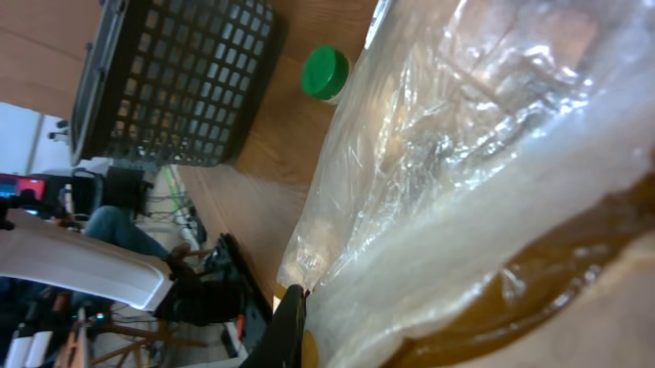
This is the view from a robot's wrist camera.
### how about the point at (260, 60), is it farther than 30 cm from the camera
yes

